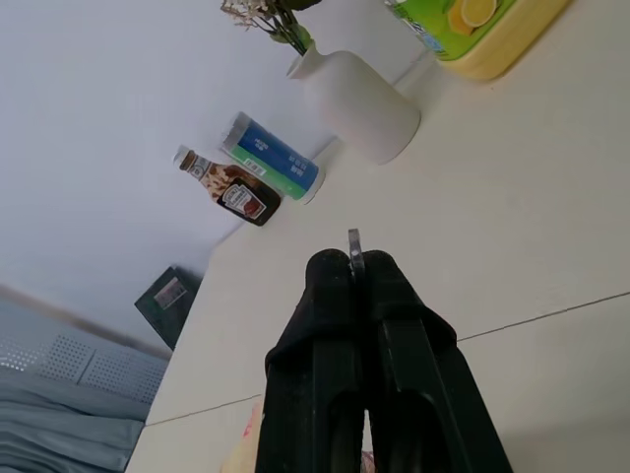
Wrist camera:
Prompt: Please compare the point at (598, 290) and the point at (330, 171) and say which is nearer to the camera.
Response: The point at (598, 290)

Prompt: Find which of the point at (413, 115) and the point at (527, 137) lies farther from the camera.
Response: The point at (413, 115)

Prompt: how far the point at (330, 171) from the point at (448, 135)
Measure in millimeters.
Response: 216 mm

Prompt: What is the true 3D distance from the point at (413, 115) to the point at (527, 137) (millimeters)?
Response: 152 mm

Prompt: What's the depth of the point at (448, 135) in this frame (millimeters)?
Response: 356 mm

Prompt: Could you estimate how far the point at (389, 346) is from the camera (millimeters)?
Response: 62 mm

